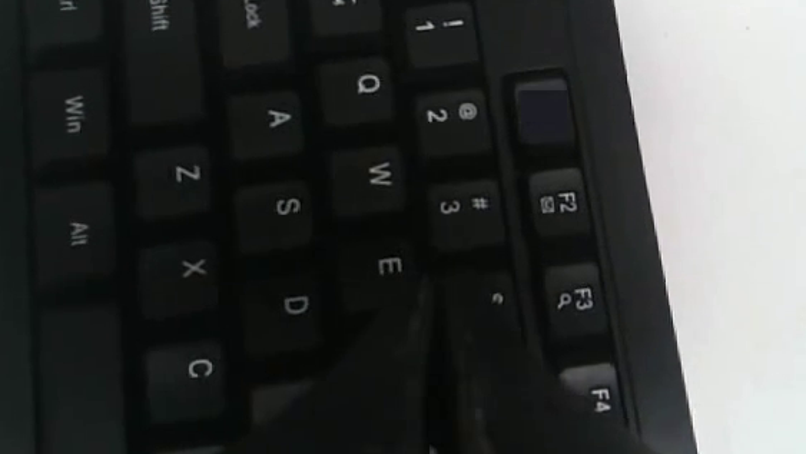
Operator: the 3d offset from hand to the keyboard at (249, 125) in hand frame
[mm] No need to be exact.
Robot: 37 millimetres to the left, 31 millimetres up, 35 millimetres forward
